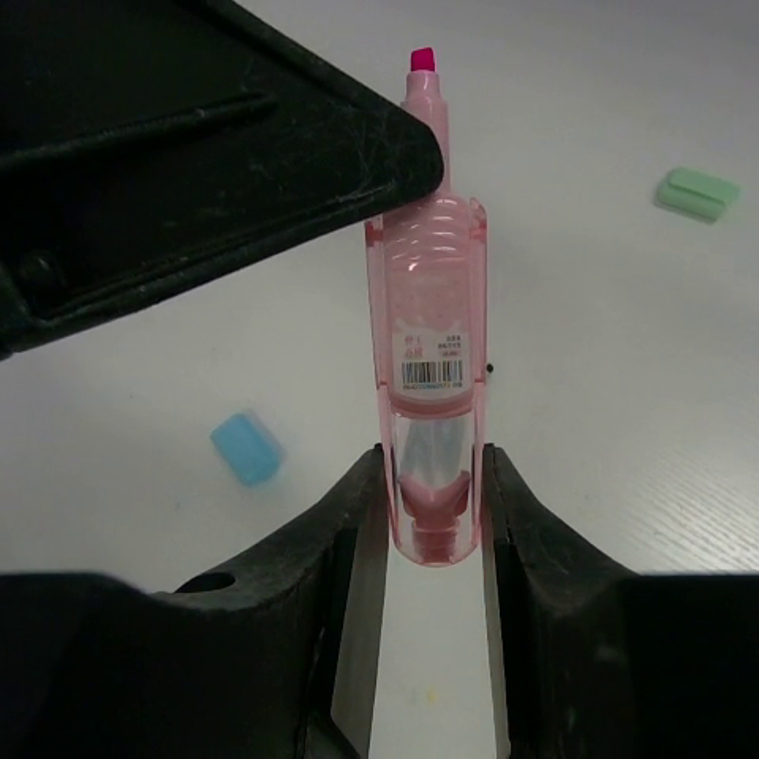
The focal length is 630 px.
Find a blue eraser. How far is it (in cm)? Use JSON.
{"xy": [242, 441], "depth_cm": 35.4}
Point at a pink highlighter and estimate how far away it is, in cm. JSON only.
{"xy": [426, 245], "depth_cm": 13.3}
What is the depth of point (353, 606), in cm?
9.3
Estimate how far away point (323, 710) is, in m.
0.074
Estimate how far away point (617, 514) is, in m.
0.318
